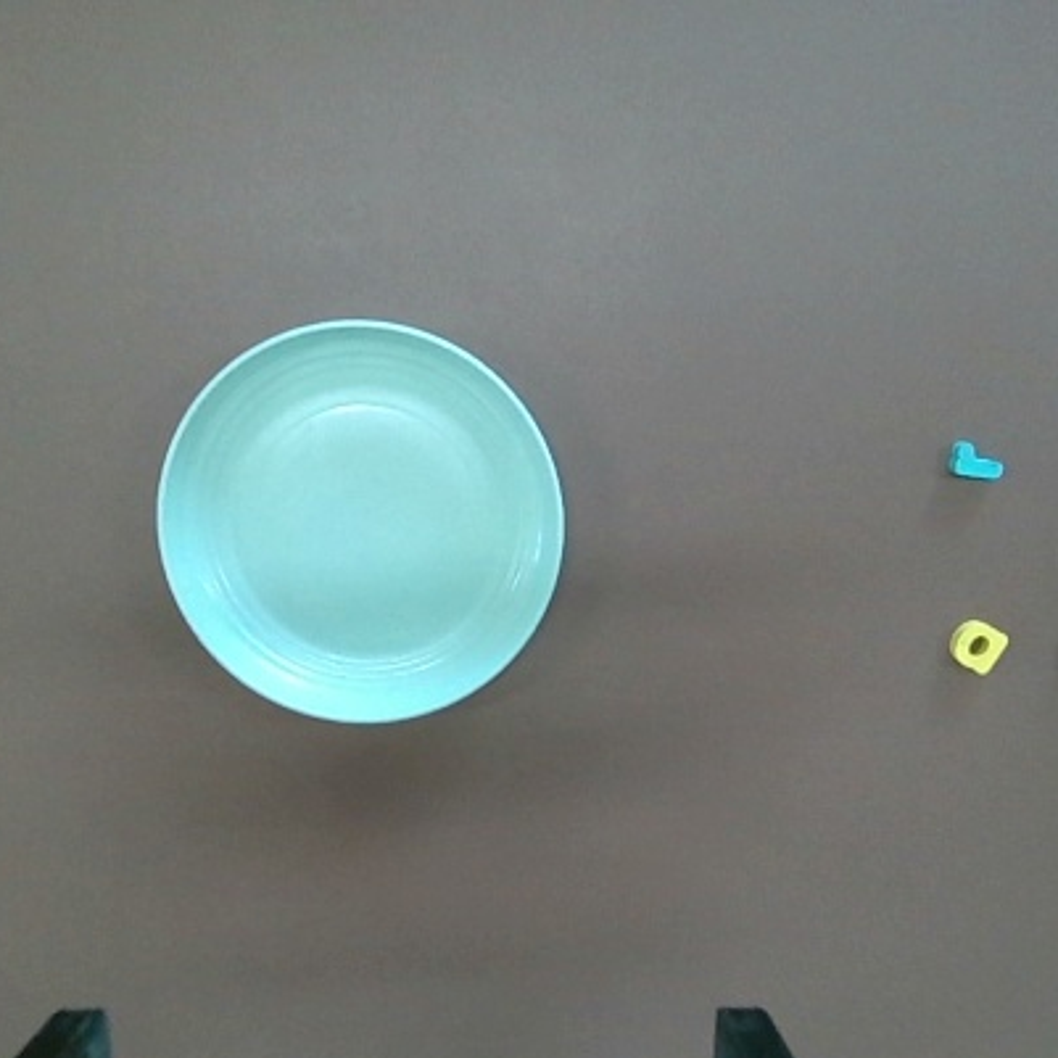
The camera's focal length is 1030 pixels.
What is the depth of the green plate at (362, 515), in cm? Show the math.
Actual size ≈ 19.7 cm
Edge pixels: (159, 521), (563, 521)
Size in the image = 563 - 159 = 404 px
Depth = focal length × actual size / size in the image = 1030 × 19.7 / 404 = 50.2 cm
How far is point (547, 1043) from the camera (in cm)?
60.2
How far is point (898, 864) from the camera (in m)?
0.577
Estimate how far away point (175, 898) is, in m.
0.575
